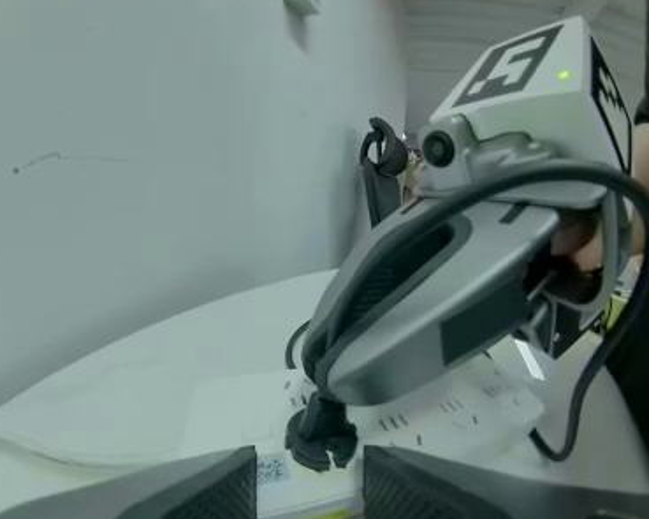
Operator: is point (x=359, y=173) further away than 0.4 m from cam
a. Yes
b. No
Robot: a.
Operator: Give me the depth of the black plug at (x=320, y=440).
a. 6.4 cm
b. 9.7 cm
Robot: b.
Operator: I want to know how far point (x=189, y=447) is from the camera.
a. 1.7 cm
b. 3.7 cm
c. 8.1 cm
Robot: c.
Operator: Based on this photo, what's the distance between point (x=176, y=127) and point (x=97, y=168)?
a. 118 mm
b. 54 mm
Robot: a.
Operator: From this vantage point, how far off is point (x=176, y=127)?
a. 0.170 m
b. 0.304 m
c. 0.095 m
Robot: b.
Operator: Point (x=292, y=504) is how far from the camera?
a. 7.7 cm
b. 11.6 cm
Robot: a.
